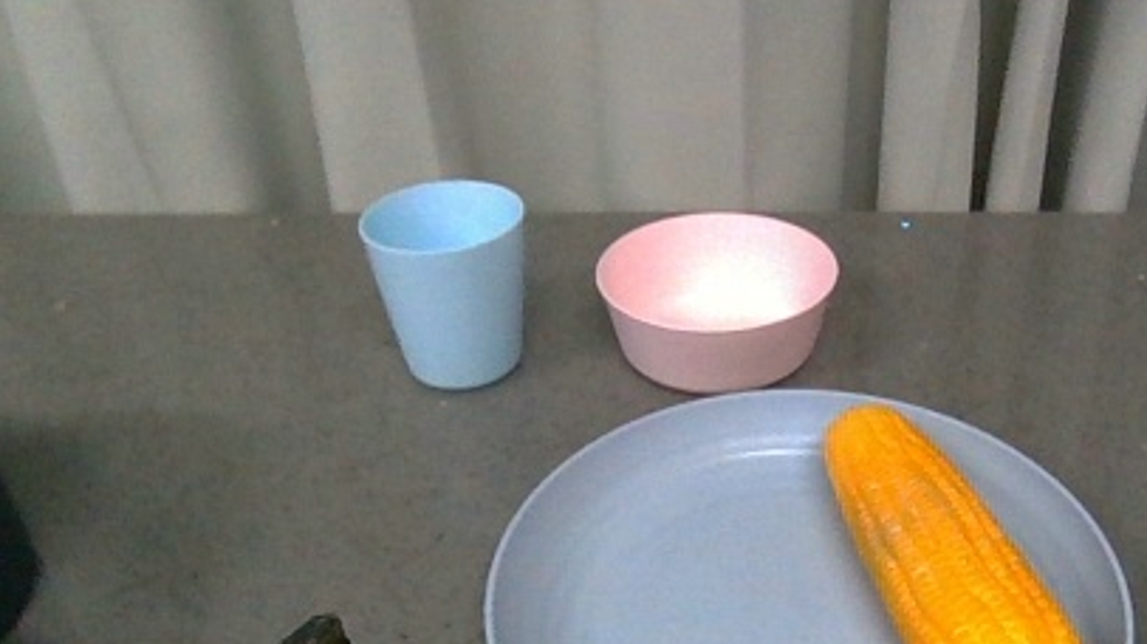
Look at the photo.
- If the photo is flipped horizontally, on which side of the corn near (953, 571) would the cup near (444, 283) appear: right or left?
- right
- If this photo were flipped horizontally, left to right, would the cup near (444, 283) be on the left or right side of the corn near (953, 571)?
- right
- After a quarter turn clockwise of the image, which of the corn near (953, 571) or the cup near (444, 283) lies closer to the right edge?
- the cup
